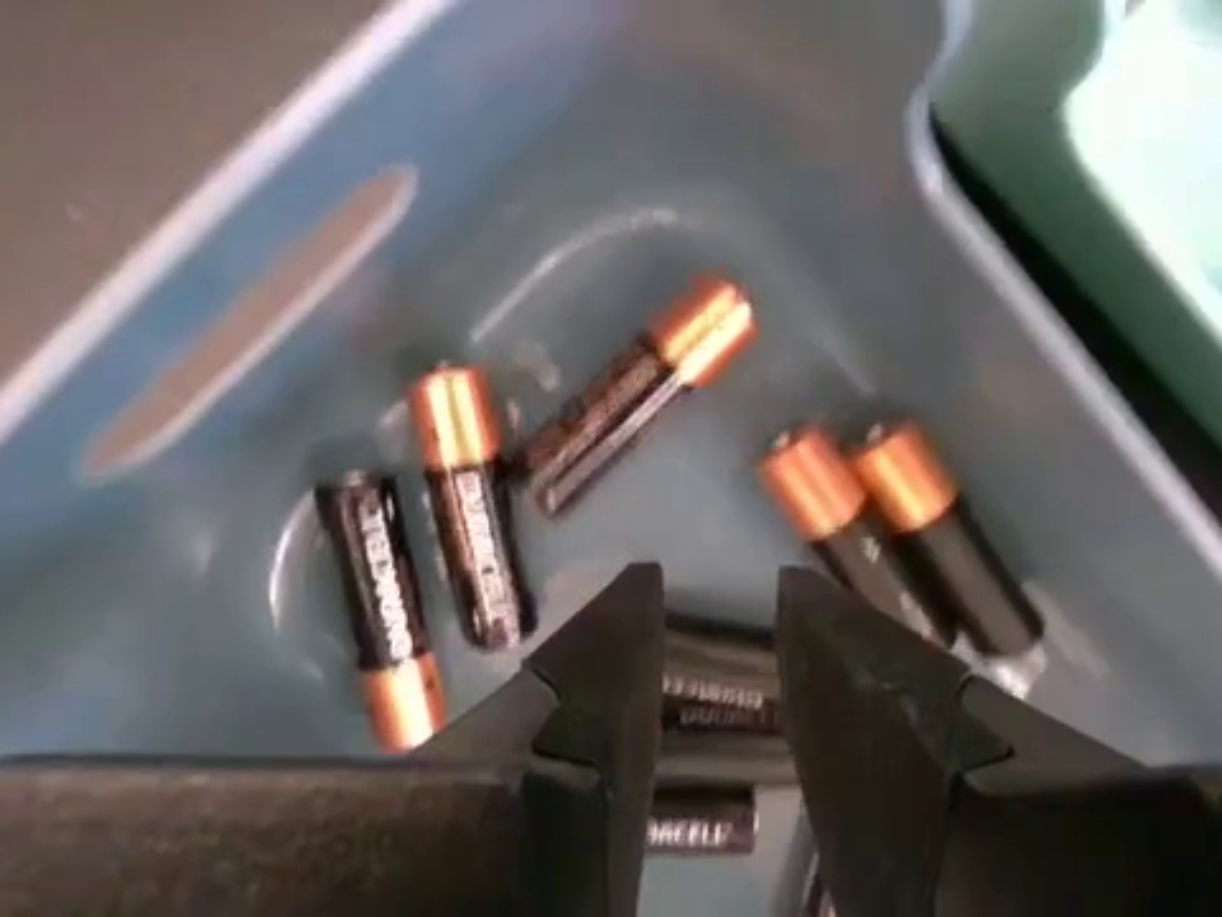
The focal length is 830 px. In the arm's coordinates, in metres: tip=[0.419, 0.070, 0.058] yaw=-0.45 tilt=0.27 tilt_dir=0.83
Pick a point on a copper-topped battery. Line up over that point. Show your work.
Copper-topped battery: pixel (678, 355)
Where the gripper would land: (681, 551)
Gap right in the image ≈ -0.003 m
Gap up in the image ≈ 0.035 m
Image right, in the arm's axes = (cos(yaw), sin(yaw)) = (cos(-0.45), sin(-0.45)) = (0.900, -0.435)
Image up, in the arm's axes = (-sin(yaw), cos(yaw)) = (0.435, 0.900)
Move = gap right · image right + gap up · image up = -0.003 · (0.900, -0.435) + 0.035 · (0.435, 0.900) = (0.013, 0.033) m
Target = tip + move = (0.419, 0.070) + (0.013, 0.033) = (0.432, 0.103) m
Length of the move = √(0.013² + 0.033²) = 0.035 m
Lined up before moving (within 0.02 m)? 0.035 ≥ 0.02, so no
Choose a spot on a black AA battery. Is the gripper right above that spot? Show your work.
Black AA battery: pixel (701, 816)
Where the gripper would land: (681, 551)
Gap right in the image ≈ 0.003 m
Gap up in the image ≈ -0.048 m
Image right, in the arm's axes = (cos(yaw), sin(yaw)) = (cos(-0.45), sin(-0.45)) = (0.900, -0.435)
Image up, in the arm's axes = (-sin(yaw), cos(yaw)) = (0.435, 0.900)
Move = gap right · image right + gap up · image up = 0.003 · (0.900, -0.435) + (-0.048) · (0.435, 0.900) = (-0.018, -0.045) m
Target = tip + move = (0.419, 0.070) + (-0.018, -0.045) = (0.401, 0.025) m
Length of the move = √((-0.018)² + (-0.045)²) = 0.048 m
Lined up (within 0.02 m)? 0.048 ≥ 0.02, so no
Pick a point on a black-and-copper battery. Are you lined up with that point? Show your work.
Black-and-copper battery: pixel (451, 411)
Where the gripper would land: (681, 551)
Gap right in the image ≈ -0.039 m
Gap up in the image ≈ 0.026 m
Image right, in the arm's axes = (cos(yaw), sin(yaw)) = (cos(-0.45), sin(-0.45)) = (0.900, -0.435)
Image up, in the arm's axes = (-sin(yaw), cos(yaw)) = (0.435, 0.900)
Move = gap right · image right + gap up · image up = -0.039 · (0.900, -0.435) + 0.026 · (0.435, 0.900) = (-0.024, 0.040) m
Target = tip + move = (0.419, 0.070) + (-0.024, 0.040) = (0.395, 0.110) m
Length of the move = √((-0.024)² + 0.040²) = 0.047 m
Lined up (within 0.02 m)? 0.047 ≥ 0.02, so no
